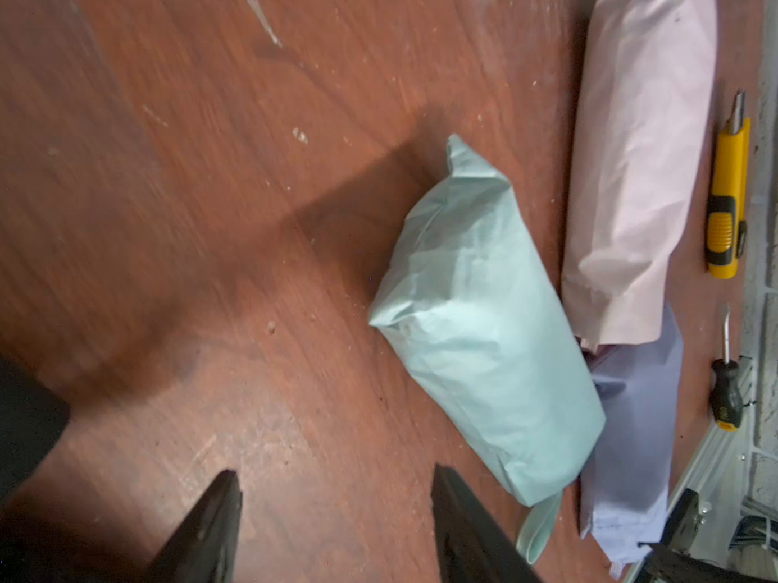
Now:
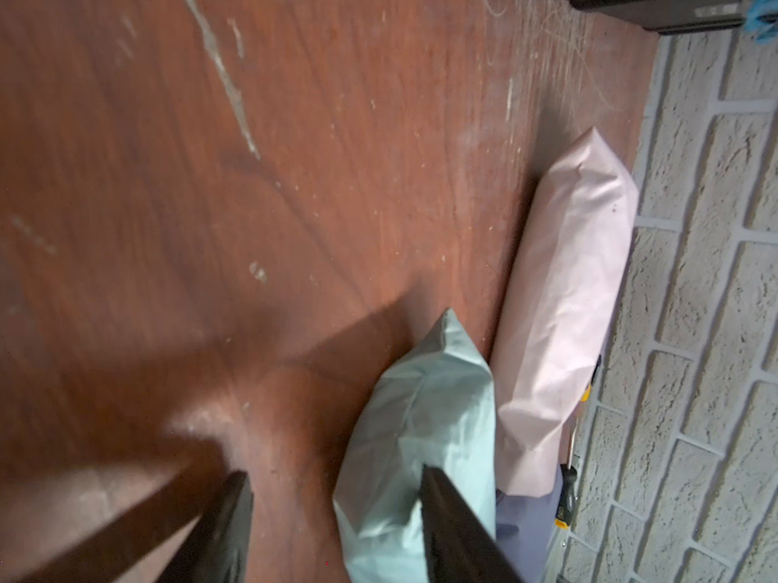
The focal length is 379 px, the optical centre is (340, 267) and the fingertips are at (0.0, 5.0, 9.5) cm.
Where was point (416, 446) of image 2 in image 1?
[426, 257]
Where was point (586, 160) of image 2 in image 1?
out of view
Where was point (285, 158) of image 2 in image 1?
[302, 44]
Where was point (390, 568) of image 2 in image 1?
[441, 364]
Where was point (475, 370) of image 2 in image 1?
[489, 184]
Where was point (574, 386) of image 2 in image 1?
[664, 225]
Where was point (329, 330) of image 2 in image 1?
[371, 184]
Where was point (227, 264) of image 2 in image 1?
[275, 130]
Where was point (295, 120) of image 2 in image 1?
[304, 12]
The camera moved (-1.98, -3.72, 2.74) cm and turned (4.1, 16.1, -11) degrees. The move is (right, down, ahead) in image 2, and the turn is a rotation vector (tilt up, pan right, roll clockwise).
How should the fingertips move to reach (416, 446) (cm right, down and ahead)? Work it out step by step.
In image 1: (426, 257)
Lens distortion: small, but non-square pixels can throw off triangulation
Depth by eye: about 9.9 cm
Right of the camera: about 2.0 cm
Down from the camera: about 4.4 cm
From the fingertips = (right, down, depth) - fingertips = (2.0, 4.4, 9.9) - (0.0, 5.0, 9.5) = (2.0, -0.6, 0.4) cm
Is that point where the fingertips would close? maybe
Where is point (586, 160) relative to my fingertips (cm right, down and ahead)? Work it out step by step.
In image 1: out of view, so can't triangulate
Depth by eye: about 17.6 cm
Right of the camera: about 11.5 cm
Down from the camera: about -4.7 cm
From the fingertips = (right, down, depth) - fingertips = (11.5, -4.7, 17.6) - (0.0, 5.0, 9.5) = (11.5, -9.7, 8.1) cm
Is that point where the fingertips would close? no
